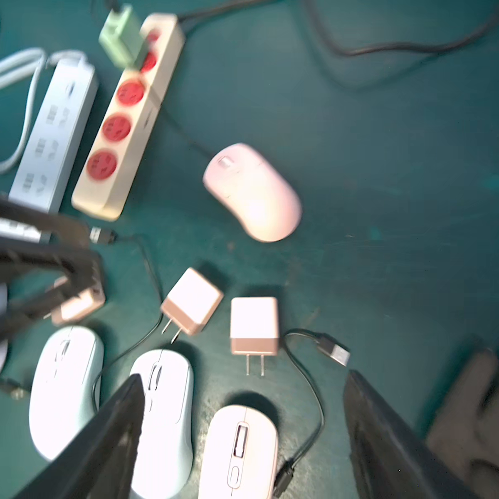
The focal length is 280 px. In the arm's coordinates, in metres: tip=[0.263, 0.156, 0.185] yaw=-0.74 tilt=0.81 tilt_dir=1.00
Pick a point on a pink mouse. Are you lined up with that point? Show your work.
Pink mouse: pixel (252, 193)
Going straight down, the gripper lands at: (277, 360)
Offset right in the picture ≈ -0.017 m
Offset up in the picture ≈ 0.145 m
Picture right, in the arm's axes = (cos(yaw), sin(yaw)) = (cos(-0.74), sin(-0.74)) = (0.738, -0.674)
Picture up, in the arm's axes = (-sin(yaw), cos(yaw)) = (0.674, 0.738)
Move = offset right * picture right + offset up * picture up = -0.017 * (0.738, -0.674) + 0.145 * (0.674, 0.738) = (0.085, 0.118) m
New position = tip + move = (0.263, 0.156) + (0.085, 0.118) = (0.348, 0.274) m
Length of the move = sqrt(0.085^2 + 0.118^2) = 0.145 m
Lined up (within 0.02 m)? 0.145 >= 0.02, so no
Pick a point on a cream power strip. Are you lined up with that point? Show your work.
Cream power strip: pixel (128, 117)
Going straight down, the gripper lands at: (277, 360)
Offset right in the picture ≈ -0.160 m
Offset up in the picture ≈ 0.244 m
Picture right, in the arm's axes = (cos(yaw), sin(yaw)) = (cos(-0.74), sin(-0.74)) = (0.738, -0.674)
Picture up, in the arm's axes = (-sin(yaw), cos(yaw)) = (0.674, 0.738)
Move = offset right * picture right + offset up * picture up = -0.160 * (0.738, -0.674) + 0.244 * (0.674, 0.738) = (0.046, 0.288) m
New position = tip + move = (0.263, 0.156) + (0.046, 0.288) = (0.309, 0.444) m
Length of the move = sqrt(0.046^2 + 0.288^2) = 0.292 m
Lined up (within 0.02 m)? 0.292 >= 0.02, so no
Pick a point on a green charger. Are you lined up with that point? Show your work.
Green charger: pixel (121, 37)
Going straight down, the gripper lands at: (277, 360)
Offset right in the picture ≈ -0.152 m
Offset up in the picture ≈ 0.305 m
Picture right, in the arm's axes = (cos(yaw), sin(yaw)) = (cos(-0.74), sin(-0.74)) = (0.738, -0.674)
Picture up, in the arm's axes = (-sin(yaw), cos(yaw)) = (0.674, 0.738)
Move = offset right * picture right + offset up * picture up = -0.152 * (0.738, -0.674) + 0.305 * (0.674, 0.738) = (0.093, 0.328) m
New position = tip + move = (0.263, 0.156) + (0.093, 0.328) = (0.356, 0.484) m
Length of the move = sqrt(0.093^2 + 0.328^2) = 0.341 m
Lined up (within 0.02 m)? 0.341 >= 0.02, so no
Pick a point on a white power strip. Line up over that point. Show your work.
White power strip: pixel (54, 134)
Going straight down, the gripper lands at: (277, 360)
Offset right in the picture ≈ -0.256 m
Offset up in the picture ≈ 0.232 m
Picture right, in the arm's axes = (cos(yaw), sin(yaw)) = (cos(-0.74), sin(-0.74)) = (0.738, -0.674)
Picture up, in the arm's axes = (-sin(yaw), cos(yaw)) = (0.674, 0.738)
Move = offset right * picture right + offset up * picture up = -0.256 * (0.738, -0.674) + 0.232 * (0.674, 0.738) = (-0.033, 0.344) m
New position = tip + move = (0.263, 0.156) + (-0.033, 0.344) = (0.230, 0.500) m
Length of the move = sqrt((-0.033)^2 + 0.344^2) = 0.346 m
Lined up to begin with (within 0.02 m)? 0.346 >= 0.02, so no
